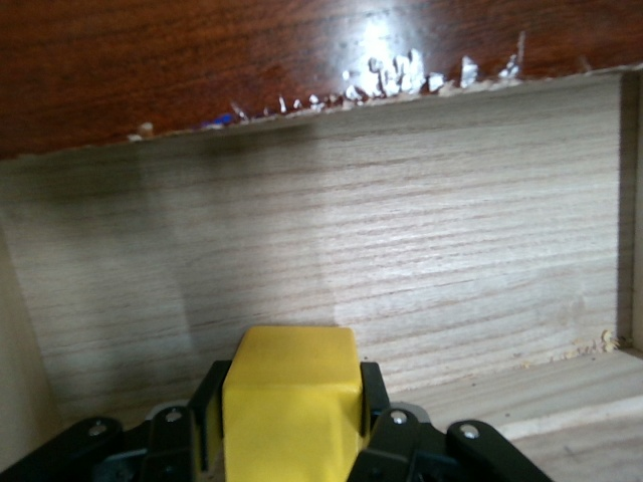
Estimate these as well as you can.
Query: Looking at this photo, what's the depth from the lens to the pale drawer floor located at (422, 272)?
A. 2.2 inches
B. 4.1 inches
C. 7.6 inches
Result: C
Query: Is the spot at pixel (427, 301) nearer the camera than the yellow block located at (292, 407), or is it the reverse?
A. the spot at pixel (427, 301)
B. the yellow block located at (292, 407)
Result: B
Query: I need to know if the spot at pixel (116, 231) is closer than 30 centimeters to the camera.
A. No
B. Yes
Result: B
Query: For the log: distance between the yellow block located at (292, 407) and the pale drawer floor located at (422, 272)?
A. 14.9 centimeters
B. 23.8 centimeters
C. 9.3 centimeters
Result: C
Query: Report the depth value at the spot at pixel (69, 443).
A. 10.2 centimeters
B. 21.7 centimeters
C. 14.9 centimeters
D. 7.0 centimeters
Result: A
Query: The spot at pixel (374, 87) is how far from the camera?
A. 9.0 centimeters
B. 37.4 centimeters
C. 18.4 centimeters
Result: A
